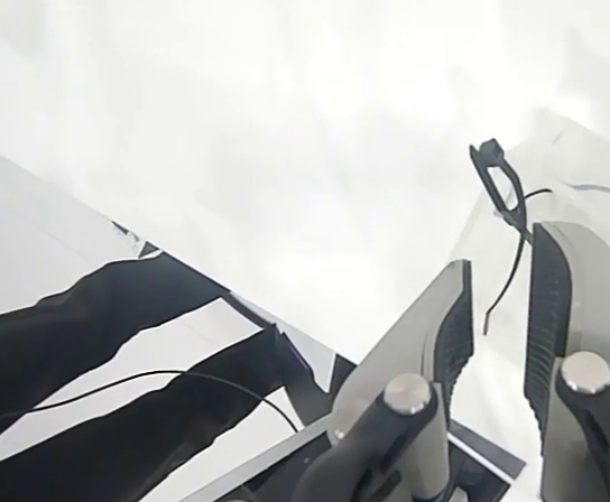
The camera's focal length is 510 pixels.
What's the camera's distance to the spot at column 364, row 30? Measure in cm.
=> Close to 15.9 centimeters.
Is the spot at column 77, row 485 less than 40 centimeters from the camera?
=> no
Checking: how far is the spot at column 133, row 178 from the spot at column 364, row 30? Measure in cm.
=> It's about 15.0 centimeters.
